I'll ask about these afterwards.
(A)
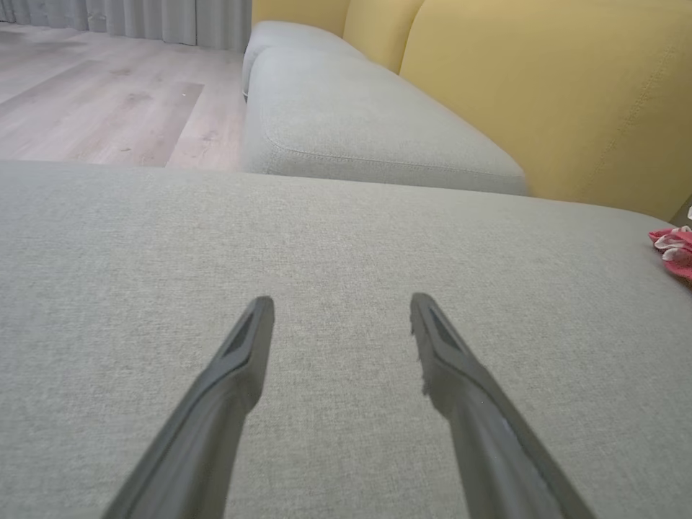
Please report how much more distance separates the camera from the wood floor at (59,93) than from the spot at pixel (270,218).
126.5 cm
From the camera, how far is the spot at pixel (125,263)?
23.1 cm
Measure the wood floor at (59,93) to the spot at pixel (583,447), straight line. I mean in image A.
217.6 cm
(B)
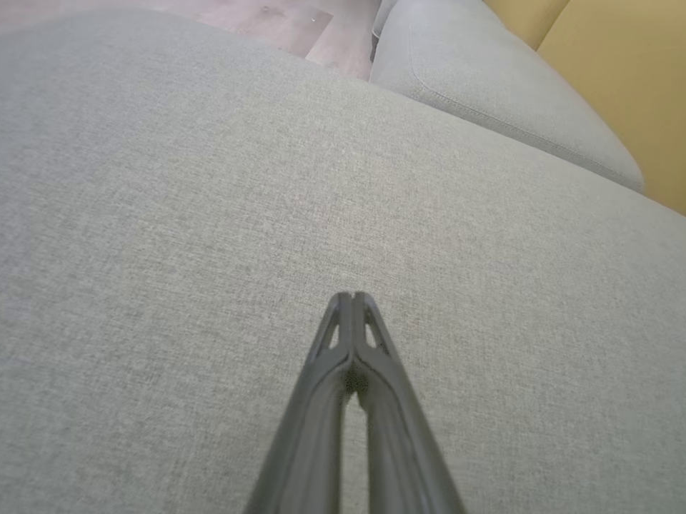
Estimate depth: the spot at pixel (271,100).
28.7 cm
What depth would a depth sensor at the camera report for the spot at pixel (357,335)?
8.4 cm
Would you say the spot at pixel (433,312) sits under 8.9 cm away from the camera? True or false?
false
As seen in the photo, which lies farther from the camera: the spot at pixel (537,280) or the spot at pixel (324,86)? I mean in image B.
the spot at pixel (324,86)
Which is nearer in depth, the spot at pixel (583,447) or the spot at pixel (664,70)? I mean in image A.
the spot at pixel (583,447)
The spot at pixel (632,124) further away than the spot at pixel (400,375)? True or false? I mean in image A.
true
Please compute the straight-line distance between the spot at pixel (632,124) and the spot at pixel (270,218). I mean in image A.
67.1 cm
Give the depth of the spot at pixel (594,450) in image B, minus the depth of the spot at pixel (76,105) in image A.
-130.9 cm
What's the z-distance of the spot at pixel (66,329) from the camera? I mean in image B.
13.5 cm
